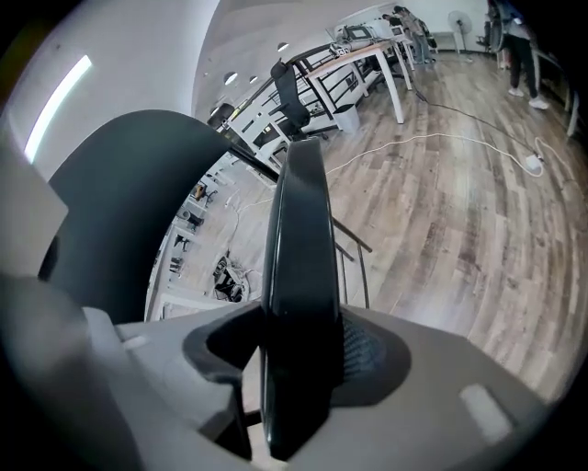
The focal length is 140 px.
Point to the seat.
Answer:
(299, 240)

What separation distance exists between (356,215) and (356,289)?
466 mm

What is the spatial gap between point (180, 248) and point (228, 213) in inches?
119.27

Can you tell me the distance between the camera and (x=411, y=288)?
20.48 inches

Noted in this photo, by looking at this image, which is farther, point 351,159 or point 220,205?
point 220,205

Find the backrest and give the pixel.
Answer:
[120,202]

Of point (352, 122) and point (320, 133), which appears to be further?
point (320, 133)

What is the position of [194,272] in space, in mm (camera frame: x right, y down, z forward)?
(-2073, 773, 2476)

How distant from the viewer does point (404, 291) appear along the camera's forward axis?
1.750 ft

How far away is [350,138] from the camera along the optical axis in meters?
1.265

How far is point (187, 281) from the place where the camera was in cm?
260.3

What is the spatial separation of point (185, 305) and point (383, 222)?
121.6cm

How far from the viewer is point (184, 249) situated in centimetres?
398.5

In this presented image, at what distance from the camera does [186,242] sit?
3934 millimetres

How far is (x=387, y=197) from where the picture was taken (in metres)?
0.780

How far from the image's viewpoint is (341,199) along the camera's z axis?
39.55 inches

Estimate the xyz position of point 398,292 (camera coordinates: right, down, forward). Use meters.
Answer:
(0.504, 0.277, 0.549)

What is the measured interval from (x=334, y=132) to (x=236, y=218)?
1.870m
